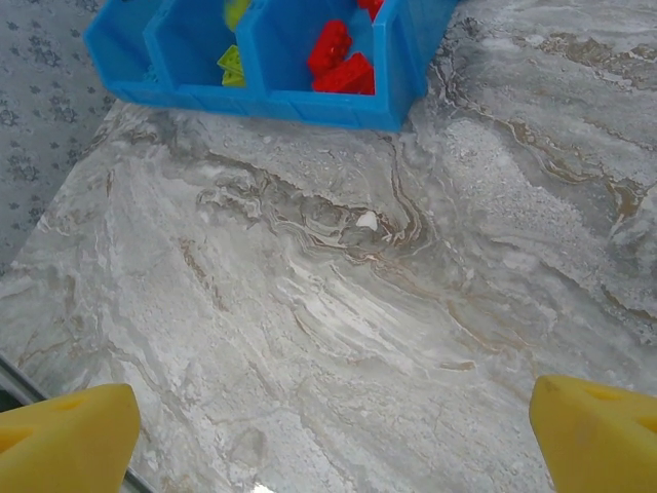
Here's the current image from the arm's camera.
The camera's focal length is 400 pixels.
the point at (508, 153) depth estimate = 0.34 meters.
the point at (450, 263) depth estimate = 0.32 meters.
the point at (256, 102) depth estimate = 0.42 meters.
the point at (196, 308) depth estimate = 0.41 meters.
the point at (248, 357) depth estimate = 0.36 meters.
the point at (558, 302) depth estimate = 0.28 meters.
